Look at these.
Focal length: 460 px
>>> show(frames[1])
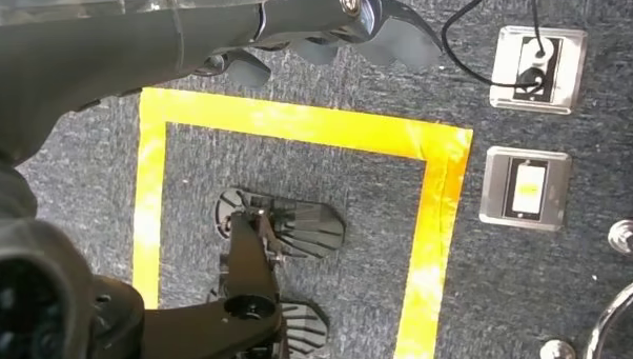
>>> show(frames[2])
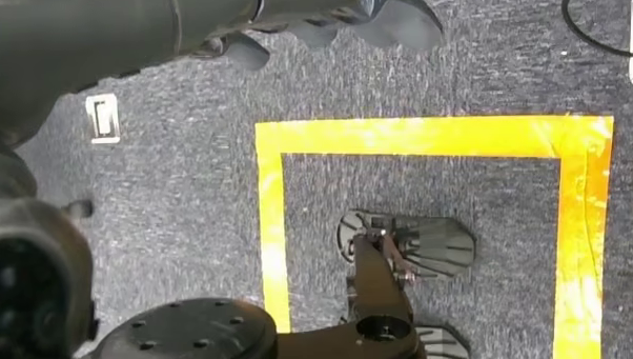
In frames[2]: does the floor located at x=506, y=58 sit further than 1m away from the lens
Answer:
no
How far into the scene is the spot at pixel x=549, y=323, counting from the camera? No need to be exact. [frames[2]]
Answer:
approx. 0.62m
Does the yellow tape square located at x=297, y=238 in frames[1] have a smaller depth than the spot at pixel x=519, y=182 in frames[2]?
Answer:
no
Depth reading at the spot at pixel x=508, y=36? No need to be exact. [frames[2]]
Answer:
approx. 0.59m
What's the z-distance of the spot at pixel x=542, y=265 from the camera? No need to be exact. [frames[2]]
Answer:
approx. 0.62m
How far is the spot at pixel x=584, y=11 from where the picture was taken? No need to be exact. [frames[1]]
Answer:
approx. 0.57m
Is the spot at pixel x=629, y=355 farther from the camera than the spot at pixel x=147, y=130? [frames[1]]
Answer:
no
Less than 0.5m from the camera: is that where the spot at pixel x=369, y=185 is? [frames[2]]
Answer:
no
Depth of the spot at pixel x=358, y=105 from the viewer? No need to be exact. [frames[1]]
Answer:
approx. 0.68m
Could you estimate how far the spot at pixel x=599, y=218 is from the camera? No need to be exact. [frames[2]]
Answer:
approx. 0.57m
